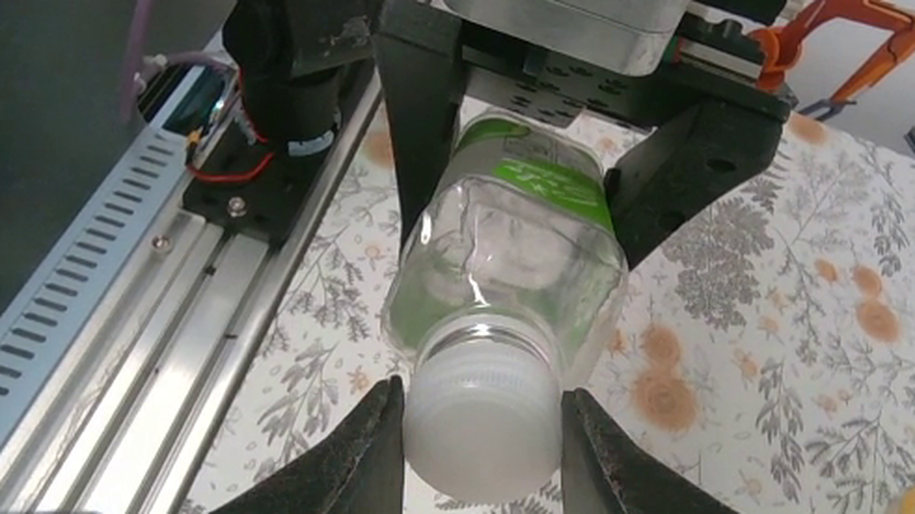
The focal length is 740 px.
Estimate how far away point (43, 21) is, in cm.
52.3
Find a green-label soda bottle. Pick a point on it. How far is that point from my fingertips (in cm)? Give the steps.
Where the fingertips would meet: pixel (487, 404), depth ≈ 14.9 cm
Green-label soda bottle: pixel (507, 267), depth ≈ 18.1 cm
Ahead = object depth − fingertip depth = 18.1 − 14.9 = 3.2 cm
Right of the fingertips ≈ 0.5 cm
Down from the fingertips ≈ -3.0 cm
Straight-line distance = √(ahead² + right² + down²) = √(3.2² + 0.5² + (-3.0)²) = 4.4 cm
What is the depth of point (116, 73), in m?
0.517
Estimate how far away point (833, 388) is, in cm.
53.2
